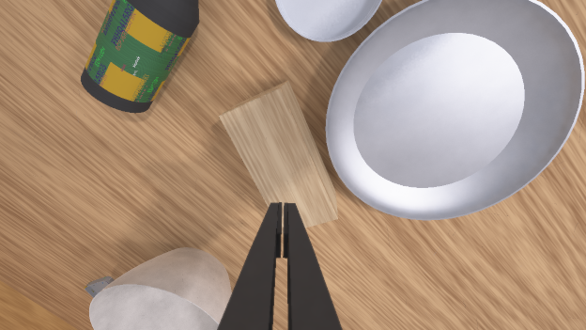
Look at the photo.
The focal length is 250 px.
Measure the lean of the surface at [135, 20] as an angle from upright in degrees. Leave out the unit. 81
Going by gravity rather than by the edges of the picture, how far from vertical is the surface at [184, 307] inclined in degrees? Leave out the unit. 28
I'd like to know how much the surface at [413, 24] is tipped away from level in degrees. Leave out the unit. 31
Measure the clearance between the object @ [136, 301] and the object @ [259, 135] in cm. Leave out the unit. 13
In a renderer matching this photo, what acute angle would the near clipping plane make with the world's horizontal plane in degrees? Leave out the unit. 26
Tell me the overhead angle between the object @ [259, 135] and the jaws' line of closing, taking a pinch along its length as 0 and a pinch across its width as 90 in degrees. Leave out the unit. 64
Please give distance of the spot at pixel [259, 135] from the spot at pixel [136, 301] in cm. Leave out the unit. 36
